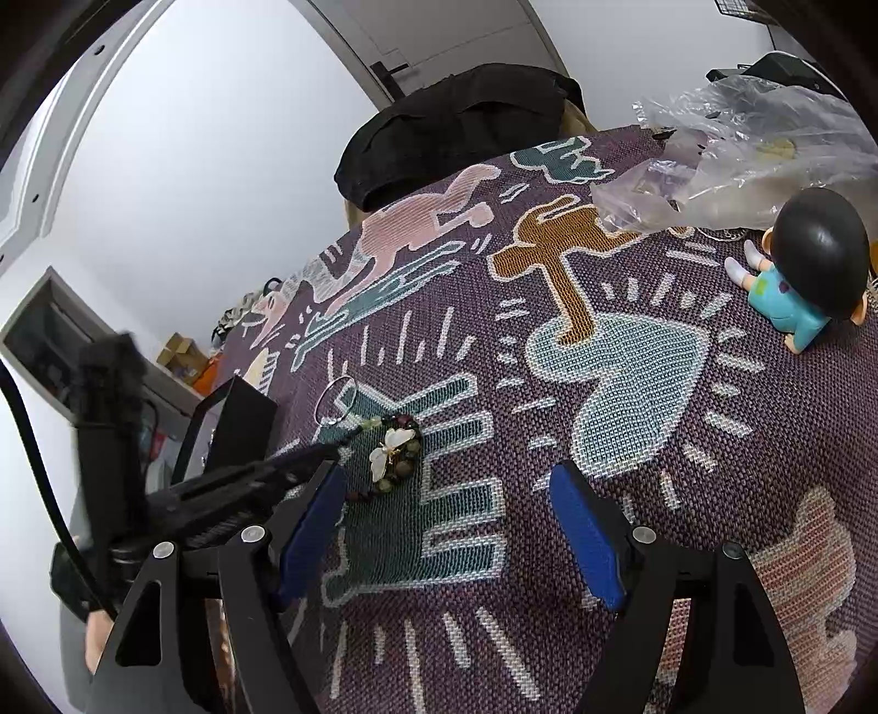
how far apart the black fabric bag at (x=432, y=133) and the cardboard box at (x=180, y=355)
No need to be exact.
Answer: As the crow flies, the black fabric bag at (x=432, y=133) to the cardboard box at (x=180, y=355) is 97 in.
